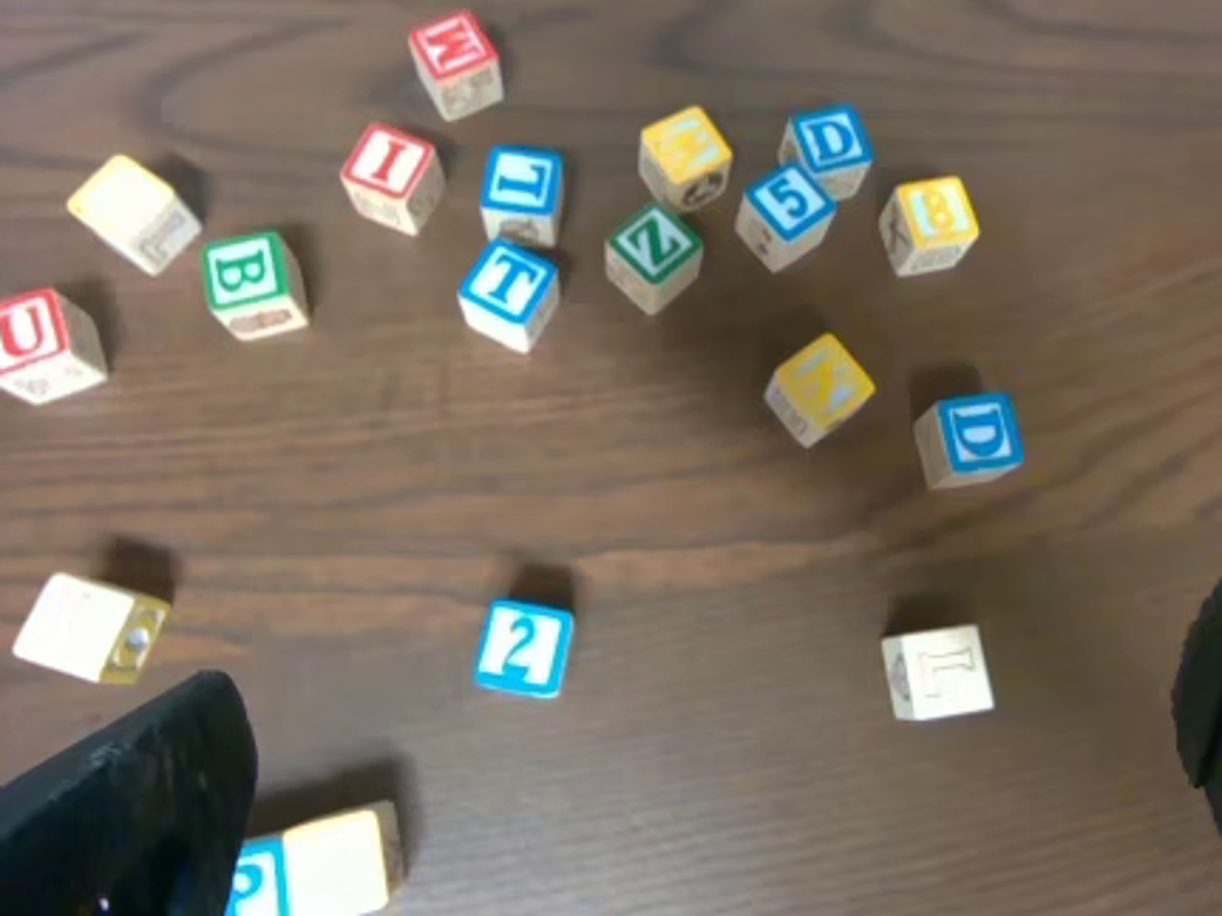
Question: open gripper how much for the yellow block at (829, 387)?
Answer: 3.0 centimeters

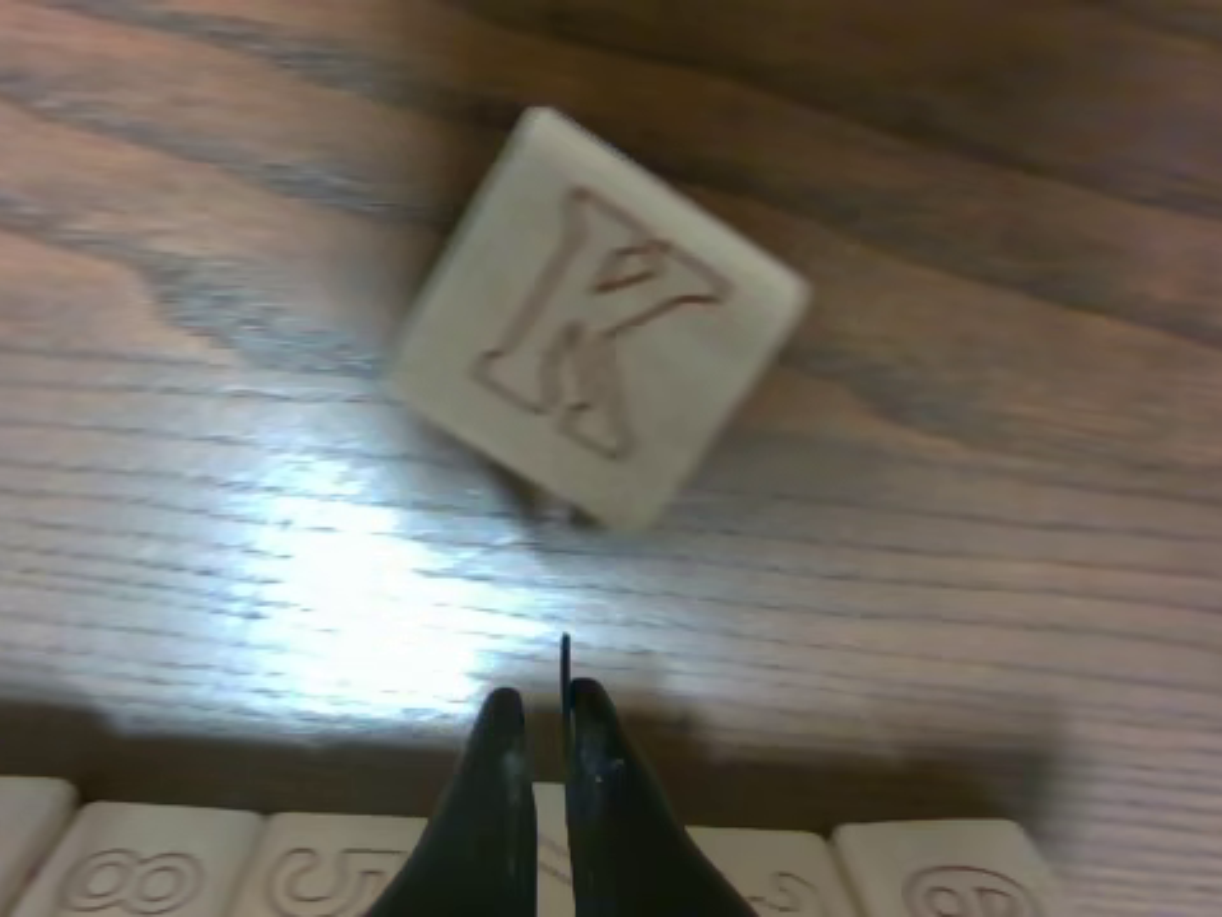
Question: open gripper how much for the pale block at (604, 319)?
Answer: 3.0 centimeters

